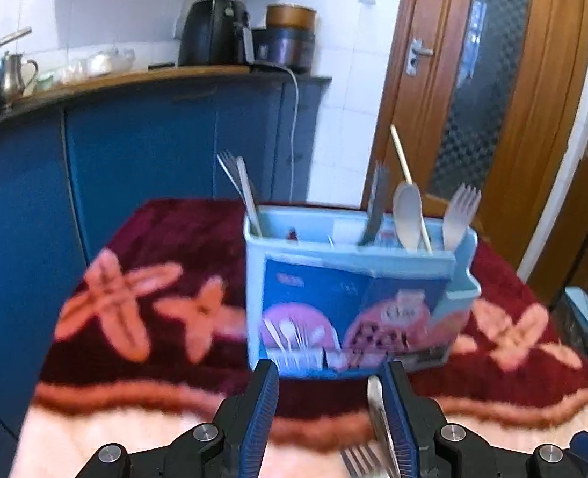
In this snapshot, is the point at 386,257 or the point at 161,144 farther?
the point at 161,144

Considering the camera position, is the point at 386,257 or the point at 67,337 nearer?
the point at 386,257

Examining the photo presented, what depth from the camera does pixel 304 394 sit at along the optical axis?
9.17 inches

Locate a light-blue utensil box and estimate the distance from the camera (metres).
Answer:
(356, 291), 0.202 metres

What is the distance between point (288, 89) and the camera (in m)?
1.193

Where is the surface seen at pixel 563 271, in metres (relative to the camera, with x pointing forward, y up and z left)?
(0.954, -0.090, -1.020)

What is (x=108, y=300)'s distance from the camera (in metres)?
0.301

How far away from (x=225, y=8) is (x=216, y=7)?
3.4cm

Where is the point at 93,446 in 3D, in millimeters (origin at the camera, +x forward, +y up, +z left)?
(171, -139, 151)

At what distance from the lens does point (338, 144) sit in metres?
1.578

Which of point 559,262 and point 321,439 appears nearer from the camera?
point 321,439

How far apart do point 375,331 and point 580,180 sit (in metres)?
1.322

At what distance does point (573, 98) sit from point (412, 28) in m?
0.770

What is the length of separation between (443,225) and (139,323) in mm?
295

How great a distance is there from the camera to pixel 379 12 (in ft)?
3.997

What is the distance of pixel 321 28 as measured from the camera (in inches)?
53.60

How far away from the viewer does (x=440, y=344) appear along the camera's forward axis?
0.253 meters

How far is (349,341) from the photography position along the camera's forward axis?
22.6 centimetres
